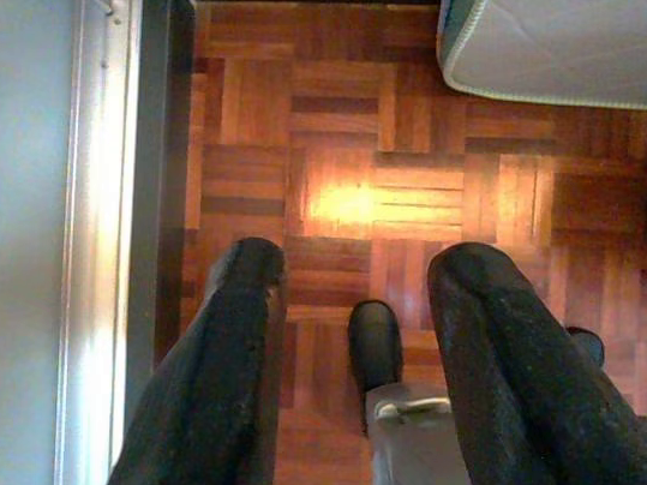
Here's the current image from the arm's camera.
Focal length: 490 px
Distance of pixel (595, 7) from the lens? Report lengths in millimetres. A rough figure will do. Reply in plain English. The depth of pixel (595, 7) is 398 mm.
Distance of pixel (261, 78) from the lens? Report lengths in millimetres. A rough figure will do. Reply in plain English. The depth of pixel (261, 78) is 692 mm.
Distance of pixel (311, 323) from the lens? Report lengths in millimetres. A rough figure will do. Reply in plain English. The depth of pixel (311, 323) is 688 mm.
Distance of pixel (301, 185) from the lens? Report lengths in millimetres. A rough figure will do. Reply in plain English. The depth of pixel (301, 185) is 690 mm.
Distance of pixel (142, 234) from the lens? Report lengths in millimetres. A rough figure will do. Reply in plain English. The depth of pixel (142, 234) is 590 mm.
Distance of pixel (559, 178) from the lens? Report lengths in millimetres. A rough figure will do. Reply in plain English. The depth of pixel (559, 178) is 674 mm.
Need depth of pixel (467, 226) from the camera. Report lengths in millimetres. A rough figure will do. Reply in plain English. Pixel (467, 226) sits 680 mm from the camera.
